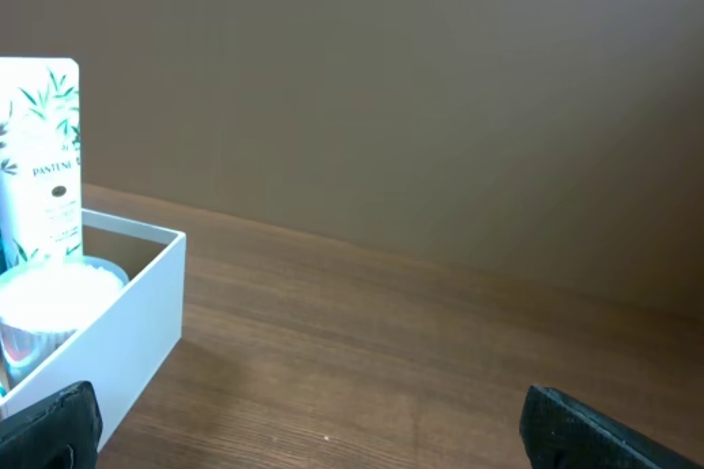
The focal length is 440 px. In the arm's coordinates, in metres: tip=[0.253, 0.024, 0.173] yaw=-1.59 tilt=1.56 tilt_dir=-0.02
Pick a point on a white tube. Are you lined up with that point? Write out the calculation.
White tube: pixel (25, 87)
Going straight down, the gripper lands: below the picture
Error right in the picture ≈ -0.190 m
Error up in the picture ≈ 0.211 m
Picture right, in the arm's axes = (cos(yaw), sin(yaw)) = (cos(-1.59), sin(-1.59)) = (-0.019, -1.000)
Picture up, in the arm's axes = (-sin(yaw), cos(yaw)) = (1.000, -0.019)
Move = error right · picture right + error up · picture up = -0.190 · (-0.019, -1.000) + 0.211 · (1.000, -0.019) = (0.215, 0.186) m
New position = tip + move = (0.253, 0.024) + (0.215, 0.186) = (0.468, 0.210) m
Length of the move = √(0.215² + 0.186²) = 0.284 m
Lined up (within 0.02 m)? 0.284 ≥ 0.02, so no
